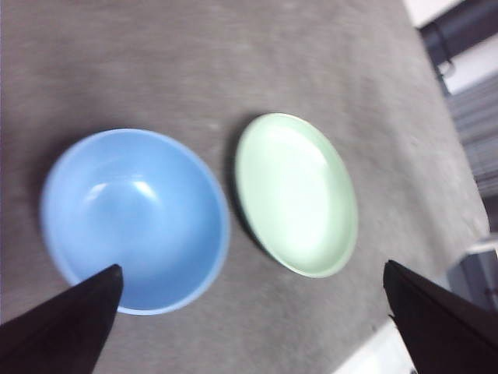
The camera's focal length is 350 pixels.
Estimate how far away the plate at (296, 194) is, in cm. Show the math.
Real size ~ 20.2 cm
Edges: (273, 113), (317, 278)
Apparent size = sqrt((317 - 273)**2 + (278 - 113)**2) = 171 px
Depth = focal length * real size / apparent size = 350 * 20.2 / 171 = 41.3 cm
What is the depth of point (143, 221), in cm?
30.3
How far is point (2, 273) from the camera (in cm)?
24.0
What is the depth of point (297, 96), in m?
0.517
